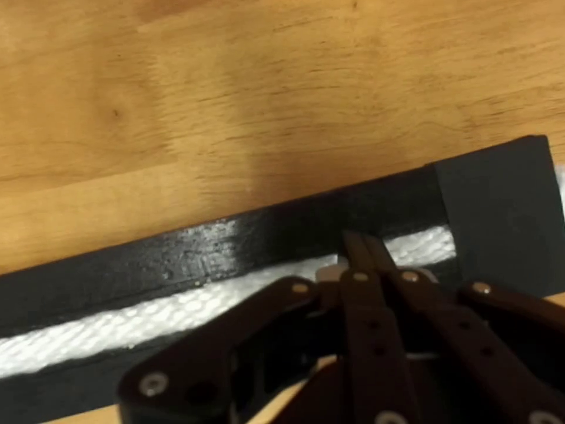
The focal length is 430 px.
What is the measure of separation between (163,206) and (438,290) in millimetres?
165

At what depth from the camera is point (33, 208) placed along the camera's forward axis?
0.242 m

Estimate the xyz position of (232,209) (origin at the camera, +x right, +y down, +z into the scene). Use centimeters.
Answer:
(-2.8, -0.1, 24.1)

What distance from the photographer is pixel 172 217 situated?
0.241m

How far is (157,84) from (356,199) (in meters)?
0.130

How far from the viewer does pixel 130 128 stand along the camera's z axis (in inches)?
9.41

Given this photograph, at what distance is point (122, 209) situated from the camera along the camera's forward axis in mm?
241

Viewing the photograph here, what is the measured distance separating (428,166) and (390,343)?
115 millimetres

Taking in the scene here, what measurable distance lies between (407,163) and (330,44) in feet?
0.255

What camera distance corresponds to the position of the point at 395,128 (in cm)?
23.8

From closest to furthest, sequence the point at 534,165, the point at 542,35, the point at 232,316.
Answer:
the point at 232,316, the point at 534,165, the point at 542,35

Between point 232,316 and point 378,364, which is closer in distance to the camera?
point 378,364

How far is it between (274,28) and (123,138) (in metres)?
0.103

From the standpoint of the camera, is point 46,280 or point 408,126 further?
point 408,126

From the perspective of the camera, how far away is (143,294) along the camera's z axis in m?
0.189

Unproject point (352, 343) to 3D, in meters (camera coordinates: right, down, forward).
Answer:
(0.015, 0.028, 0.091)

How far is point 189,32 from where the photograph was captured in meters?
0.236

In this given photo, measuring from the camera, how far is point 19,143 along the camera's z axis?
24.0 cm

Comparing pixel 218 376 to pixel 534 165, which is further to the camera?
pixel 534 165

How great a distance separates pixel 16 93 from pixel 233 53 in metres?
0.122

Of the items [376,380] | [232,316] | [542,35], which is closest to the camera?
[376,380]

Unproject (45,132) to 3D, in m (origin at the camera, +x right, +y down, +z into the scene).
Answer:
(-0.131, -0.044, 0.240)

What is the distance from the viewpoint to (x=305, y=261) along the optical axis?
18.8 cm
